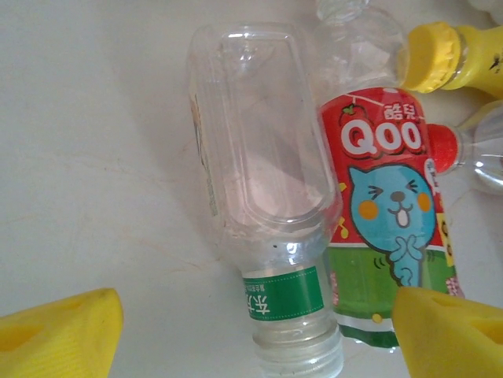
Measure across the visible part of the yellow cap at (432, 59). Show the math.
Real size ~ 4.3 cm
Edges: (429, 91), (437, 22)
Size in pixels = sqrt((437 - 429)**2 + (91 - 22)**2) = 69 px
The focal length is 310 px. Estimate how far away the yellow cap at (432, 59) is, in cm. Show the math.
Distance = focal length * real size / size in pixels = 310 * 4.3 / 69 = 19.3 cm
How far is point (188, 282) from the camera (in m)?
0.164
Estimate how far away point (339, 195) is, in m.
0.147
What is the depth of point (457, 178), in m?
0.226
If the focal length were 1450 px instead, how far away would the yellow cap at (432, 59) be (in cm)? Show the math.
Distance = focal length * real size / size in pixels = 1450 * 4.3 / 69 = 90.4 cm
